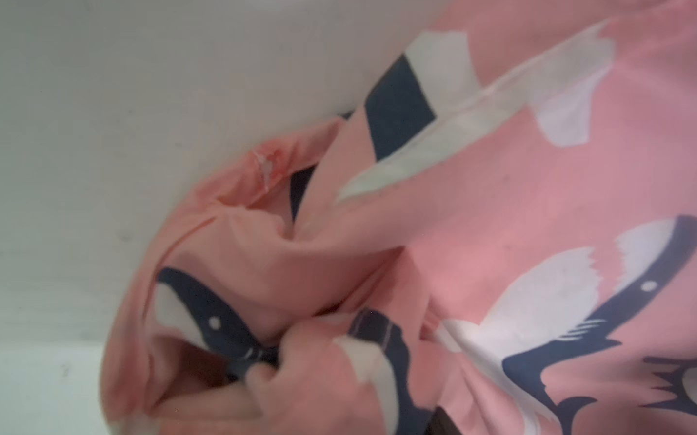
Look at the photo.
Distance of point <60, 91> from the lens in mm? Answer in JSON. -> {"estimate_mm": 76}
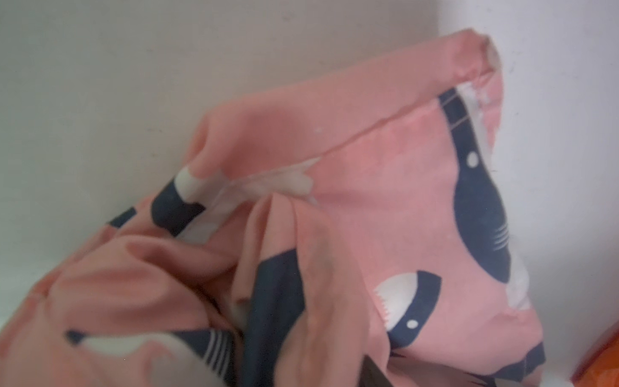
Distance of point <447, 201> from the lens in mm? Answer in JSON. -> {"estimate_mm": 104}
